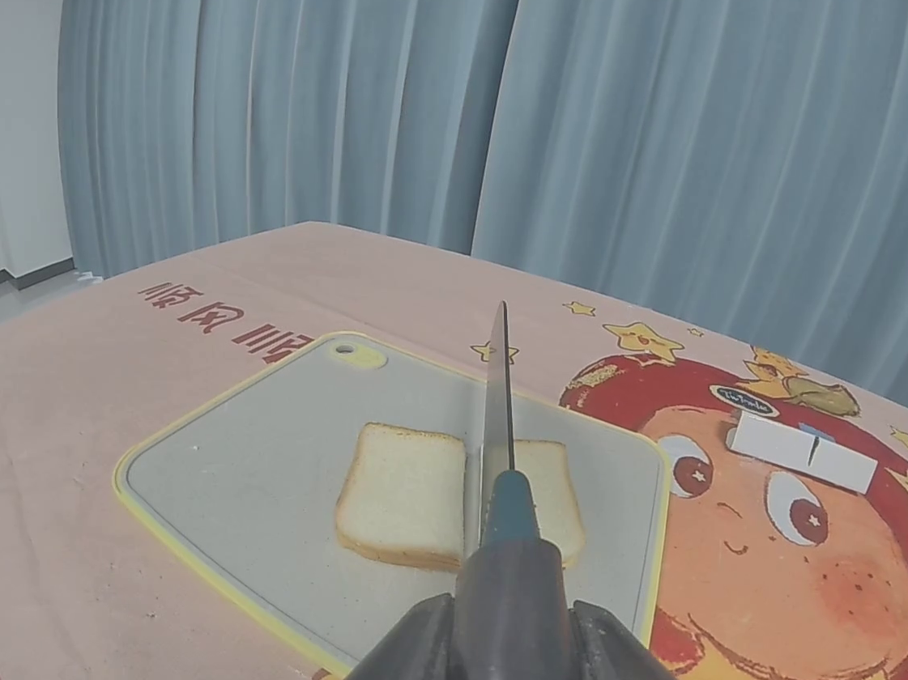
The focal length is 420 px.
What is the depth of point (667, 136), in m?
0.801
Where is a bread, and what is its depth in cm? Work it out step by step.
Location: (400, 504)
Edge pixels: (343, 486), (463, 505)
Size in the image = √((463 - 343)² + (505 - 486)²) = 121 px
True size ≈ 5.3 cm
Depth = focal length · true size / size in the image = 420 · 5.3 / 121 = 18.4 cm
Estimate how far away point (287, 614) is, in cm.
13.2
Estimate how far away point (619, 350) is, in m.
0.379
